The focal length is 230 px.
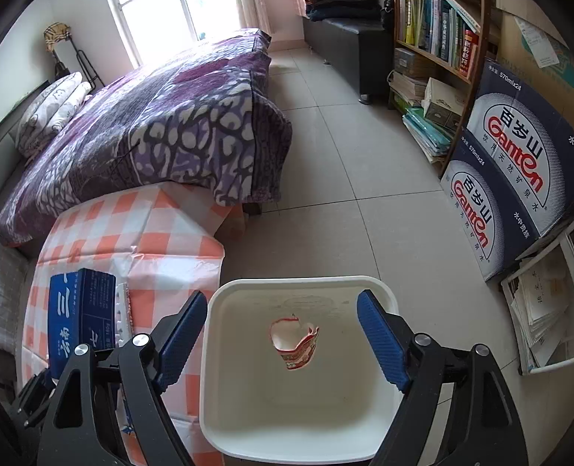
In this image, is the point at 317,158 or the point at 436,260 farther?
the point at 317,158

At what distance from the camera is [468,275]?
1.551 ft

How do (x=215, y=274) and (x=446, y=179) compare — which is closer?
(x=215, y=274)

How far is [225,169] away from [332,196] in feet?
1.166

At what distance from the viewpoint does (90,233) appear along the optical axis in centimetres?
35.0

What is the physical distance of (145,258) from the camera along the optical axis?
0.312m

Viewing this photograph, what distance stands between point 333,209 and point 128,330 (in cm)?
56.6

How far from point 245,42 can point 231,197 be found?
79.7 cm

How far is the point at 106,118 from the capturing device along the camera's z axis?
0.485 metres

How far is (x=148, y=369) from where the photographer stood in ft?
0.188

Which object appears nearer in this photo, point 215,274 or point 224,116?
point 215,274

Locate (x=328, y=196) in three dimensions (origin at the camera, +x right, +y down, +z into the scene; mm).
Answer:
(122, -106, 661)

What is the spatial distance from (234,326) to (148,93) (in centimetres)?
69.5

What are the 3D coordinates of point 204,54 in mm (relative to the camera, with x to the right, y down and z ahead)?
(-342, -747, 693)

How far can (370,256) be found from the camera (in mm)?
548

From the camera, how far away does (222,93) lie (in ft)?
1.275

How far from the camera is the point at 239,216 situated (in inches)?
22.49

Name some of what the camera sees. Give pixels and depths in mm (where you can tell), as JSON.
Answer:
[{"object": "torn red-and-white cup", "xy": [294, 342]}, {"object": "purple bed", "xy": [164, 129], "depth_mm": 381}, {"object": "white bin", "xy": [212, 363], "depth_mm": 230}]
